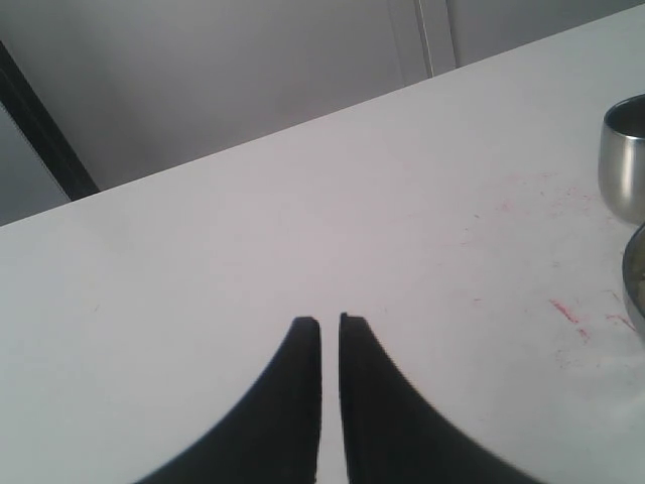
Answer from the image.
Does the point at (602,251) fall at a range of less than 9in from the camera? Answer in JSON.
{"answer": false}
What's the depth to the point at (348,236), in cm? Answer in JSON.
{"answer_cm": 49}
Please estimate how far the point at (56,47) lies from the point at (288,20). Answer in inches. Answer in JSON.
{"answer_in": 15}
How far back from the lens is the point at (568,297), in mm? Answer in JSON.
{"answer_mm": 376}
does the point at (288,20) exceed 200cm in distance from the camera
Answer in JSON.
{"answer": false}
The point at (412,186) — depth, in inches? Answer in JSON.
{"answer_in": 20}
